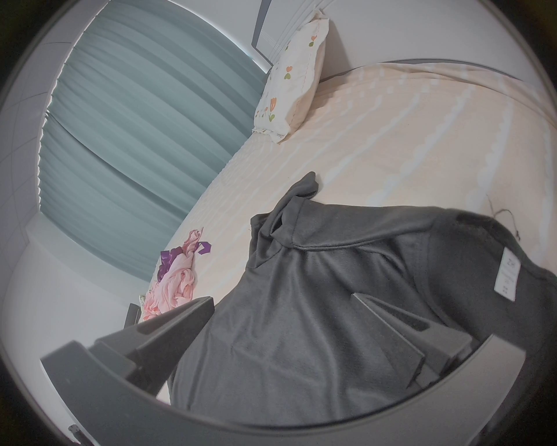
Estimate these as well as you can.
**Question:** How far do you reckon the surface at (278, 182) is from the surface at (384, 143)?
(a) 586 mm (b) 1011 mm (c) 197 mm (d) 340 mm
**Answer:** (c)

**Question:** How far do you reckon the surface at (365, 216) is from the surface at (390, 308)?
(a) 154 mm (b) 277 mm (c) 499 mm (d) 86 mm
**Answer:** (d)

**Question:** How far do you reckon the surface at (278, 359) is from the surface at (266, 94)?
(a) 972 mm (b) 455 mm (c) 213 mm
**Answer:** (a)

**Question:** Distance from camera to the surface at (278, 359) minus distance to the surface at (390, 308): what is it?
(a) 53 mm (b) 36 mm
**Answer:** (a)

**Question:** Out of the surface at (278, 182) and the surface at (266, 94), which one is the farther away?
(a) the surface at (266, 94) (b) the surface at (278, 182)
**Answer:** (a)

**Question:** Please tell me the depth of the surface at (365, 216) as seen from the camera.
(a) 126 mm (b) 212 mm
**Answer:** (a)

